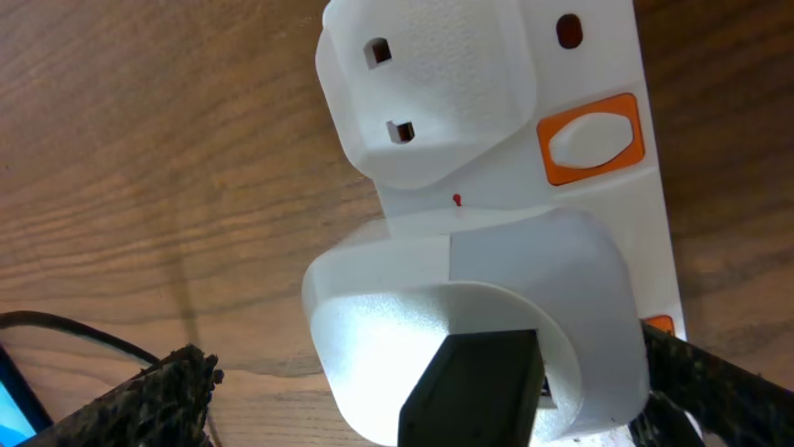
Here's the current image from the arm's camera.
Which way is the white block at pixel (428, 92) from the fingertips, left or right, and how far, in cm? Count right as positive.
Answer:
0.8
Hey, is the orange switch at pixel (594, 139) within 10 centimetres of your fingertips right now? Yes or no?
Answer:
Yes.
What is the Euclidean distance from the gripper fingertips to the socket at pixel (596, 62), in cm?
Answer:
8.0
need the TCP aimed at the white block at pixel (428, 92), camera frame up or down?
Answer:
up
How much does the wrist need to advance for the fingertips to be even with the white block at pixel (428, 92), in cm?
Answer:
2.2
